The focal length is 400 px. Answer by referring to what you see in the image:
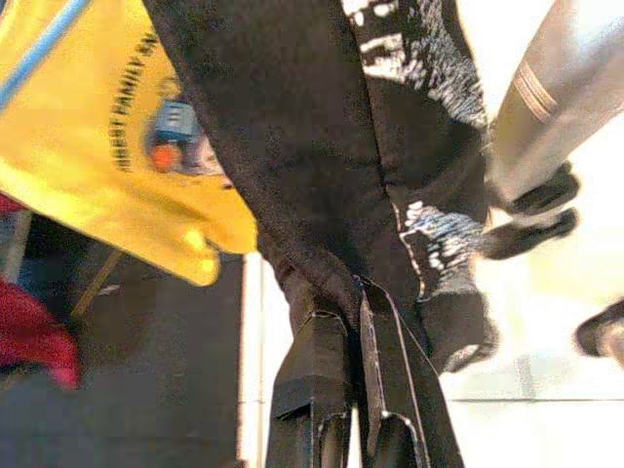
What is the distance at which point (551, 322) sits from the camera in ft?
2.37

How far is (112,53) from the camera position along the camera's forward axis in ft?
1.21

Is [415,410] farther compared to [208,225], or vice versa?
[208,225]

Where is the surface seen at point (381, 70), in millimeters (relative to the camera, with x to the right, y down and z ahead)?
(22, -53, 128)

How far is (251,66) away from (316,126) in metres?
0.03

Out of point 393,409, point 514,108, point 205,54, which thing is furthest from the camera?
point 514,108

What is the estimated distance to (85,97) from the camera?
0.37 metres

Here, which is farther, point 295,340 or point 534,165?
point 534,165

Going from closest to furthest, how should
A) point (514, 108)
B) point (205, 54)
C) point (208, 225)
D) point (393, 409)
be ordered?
1. point (393, 409)
2. point (205, 54)
3. point (514, 108)
4. point (208, 225)

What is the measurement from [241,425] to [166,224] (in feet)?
2.13

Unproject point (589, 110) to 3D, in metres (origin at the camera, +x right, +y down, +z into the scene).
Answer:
(0.203, -0.091, 0.291)

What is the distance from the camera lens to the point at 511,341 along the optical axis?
2.428 ft

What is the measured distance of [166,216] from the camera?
0.46 meters

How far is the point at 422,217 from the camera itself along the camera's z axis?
0.504 feet

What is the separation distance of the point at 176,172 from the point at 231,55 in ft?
1.23

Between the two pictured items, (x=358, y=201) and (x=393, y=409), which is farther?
(x=358, y=201)

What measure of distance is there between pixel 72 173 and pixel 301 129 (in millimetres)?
353

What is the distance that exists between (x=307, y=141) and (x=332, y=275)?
0.148 ft

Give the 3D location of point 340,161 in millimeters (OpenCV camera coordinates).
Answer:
(9, -23, 128)

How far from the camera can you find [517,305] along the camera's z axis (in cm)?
74.6

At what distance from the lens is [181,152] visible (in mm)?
451

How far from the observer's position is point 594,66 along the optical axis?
25.9 cm

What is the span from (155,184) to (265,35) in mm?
375
